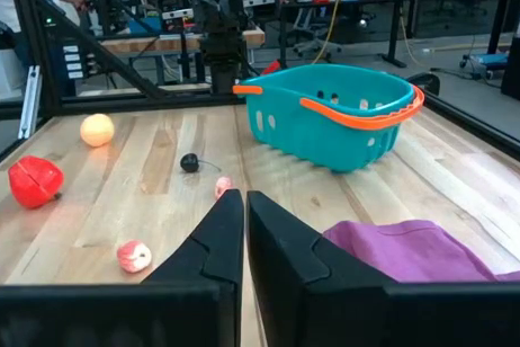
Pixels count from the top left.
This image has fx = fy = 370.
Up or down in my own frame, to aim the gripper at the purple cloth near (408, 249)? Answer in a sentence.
In the gripper frame, the vertical direction toward the purple cloth near (408, 249) is down.
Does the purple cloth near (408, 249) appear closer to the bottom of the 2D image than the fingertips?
Yes.
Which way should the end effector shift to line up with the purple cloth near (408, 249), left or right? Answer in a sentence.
With respect to the fingers, the purple cloth near (408, 249) is located on the right.
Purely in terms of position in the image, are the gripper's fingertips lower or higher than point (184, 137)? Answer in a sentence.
The gripper's fingertips are lower in the image.
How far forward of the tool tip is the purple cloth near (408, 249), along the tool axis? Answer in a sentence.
The fingertips would draw even with the purple cloth near (408, 249) after a forward move of 0.168 m.
